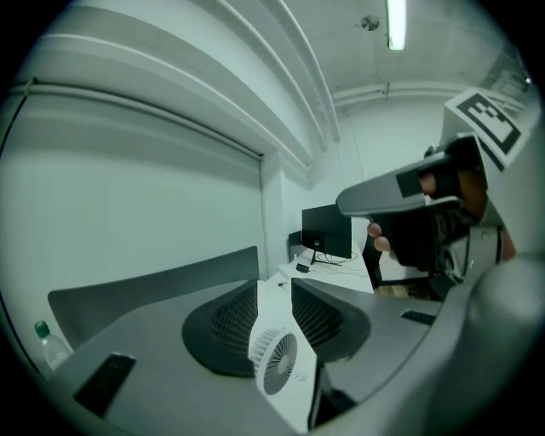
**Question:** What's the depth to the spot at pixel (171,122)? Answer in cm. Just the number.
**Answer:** 49.8

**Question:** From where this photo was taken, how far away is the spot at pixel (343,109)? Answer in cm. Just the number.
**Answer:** 164.6

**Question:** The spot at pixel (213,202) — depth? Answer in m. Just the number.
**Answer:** 0.736

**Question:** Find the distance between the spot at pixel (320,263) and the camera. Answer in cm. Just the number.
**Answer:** 94.2

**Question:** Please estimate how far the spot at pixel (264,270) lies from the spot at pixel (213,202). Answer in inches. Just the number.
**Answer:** 28.9

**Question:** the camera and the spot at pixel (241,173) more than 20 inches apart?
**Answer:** yes

